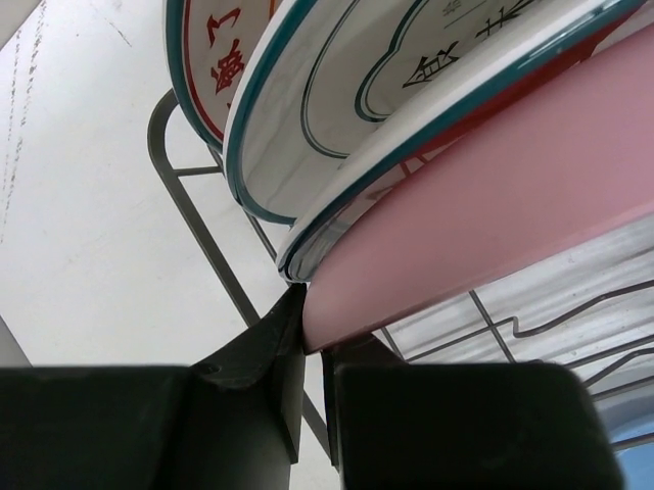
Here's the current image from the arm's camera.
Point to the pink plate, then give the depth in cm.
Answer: x=491, y=204, 6.5 cm
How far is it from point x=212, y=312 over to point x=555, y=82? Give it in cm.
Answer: around 30.5 cm
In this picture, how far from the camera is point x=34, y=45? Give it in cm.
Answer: around 32.0 cm
